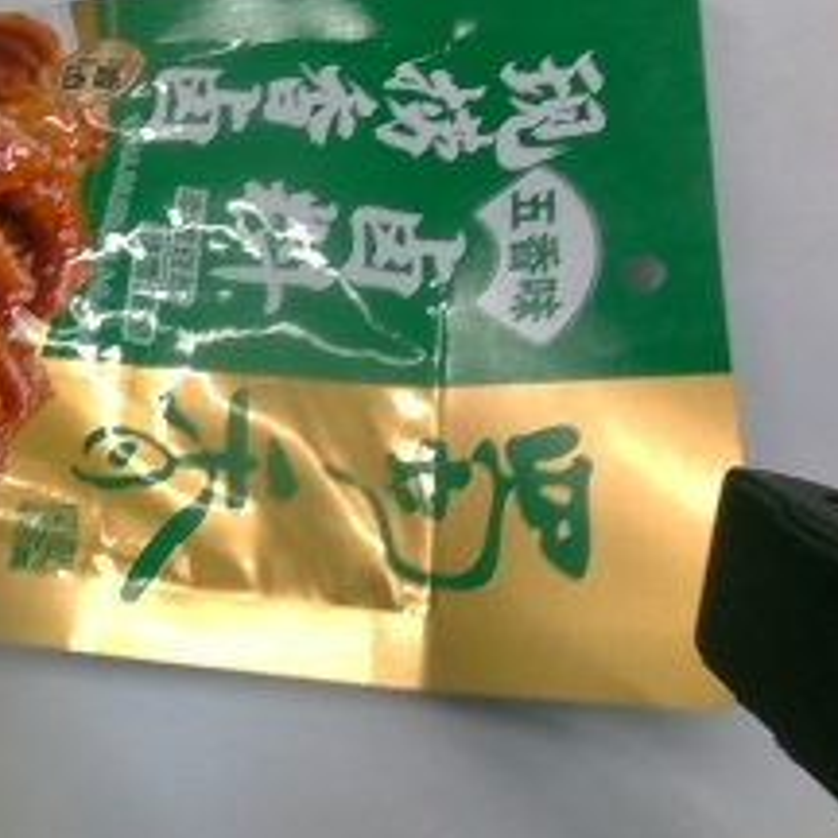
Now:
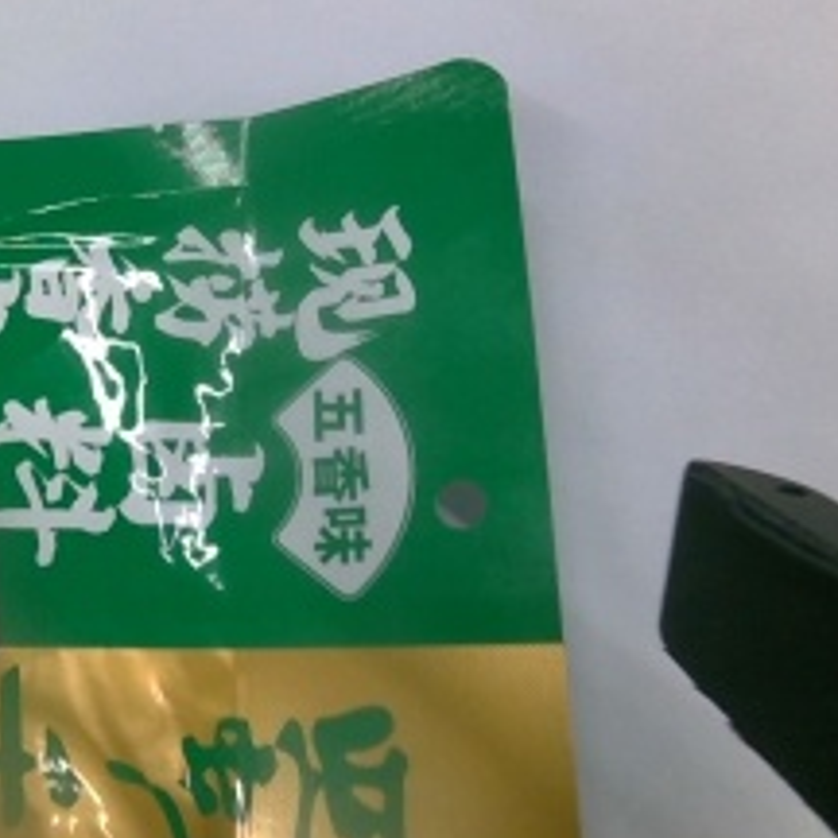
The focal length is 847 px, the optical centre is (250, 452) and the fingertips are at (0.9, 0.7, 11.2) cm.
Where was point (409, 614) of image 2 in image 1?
[594, 356]
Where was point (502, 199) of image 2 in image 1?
[686, 44]
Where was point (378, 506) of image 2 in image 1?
[567, 277]
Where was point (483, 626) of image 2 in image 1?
[660, 362]
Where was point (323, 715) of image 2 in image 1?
[516, 434]
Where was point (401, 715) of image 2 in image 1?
[586, 431]
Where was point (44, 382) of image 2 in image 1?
[279, 170]
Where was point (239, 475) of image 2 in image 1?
[442, 255]
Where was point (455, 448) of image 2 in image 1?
[638, 232]
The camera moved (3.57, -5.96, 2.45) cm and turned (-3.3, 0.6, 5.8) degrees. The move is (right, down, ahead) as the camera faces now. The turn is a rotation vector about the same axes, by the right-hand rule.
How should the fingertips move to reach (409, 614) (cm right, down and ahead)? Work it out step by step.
Match in image 1: (594, 356)
Lens distortion: small
With the camera's turn undone = (594, 356) rotated by (3.3, -0.6, -5.8) degrees = (573, 273)
Shift in y = 273 − 614 = -341 px
Pixels from centre = 273 − 452 = -179 px
Depth = (focal length × move down − pixels from centre × move ahead) / shift = (847 × (-5.96) − (-179) × 2.45) / (-341) = (-5048.12 − (-438.55)) / (-341) = -4609.57 / (-341) = 13.5 cm
Right of the camera = (x − centre x) × depth / focal length = (409 − 250) × 13.5 / 847 = 2.5 cm
Down from the camera = (y − centre y) × depth / focal length = (614 − 452) × 13.5 / 847 = 2.6 cm
From the fingertips = (right, down, depth) − fingertips = (2.5, 2.6, 13.5) − (0.9, 0.7, 11.2) = (1.6, 1.9, 2.3) cm
If I closed now, would that point be between the fingertips? no
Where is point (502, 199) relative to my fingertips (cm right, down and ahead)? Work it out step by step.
Match in image 1: (686, 44)
Lens distortion: small
With the camera's turn undone = (686, 44) rotated by (3.3, -0.6, -5.8) degrees = (641, -59)
Shift in y = -59 − 199 = -258 px
Pixels from centre = -59 − 452 = -511 px
Depth = (focal length × move down − pixels from centre × move ahead) / shift = (847 × (-5.96) − (-511) × 2.45) / (-258) = (-5048.12 − (-1251.95)) / (-258) = -3796.17 / (-258) = 14.7 cm
Right of the camera = (x − centre x) × depth / focal length = (502 − 250) × 14.7 / 847 = 4.4 cm
Down from the camera = (y − centre y) × depth / focal length = (199 − 452) × 14.7 / 847 = -4.4 cm
From the fingertips = (right, down, depth) − fingertips = (4.4, -4.4, 14.7) − (0.9, 0.7, 11.2) = (3.5, -5.1, 3.5) cm
If I closed now, would that point be between the fingertips? no
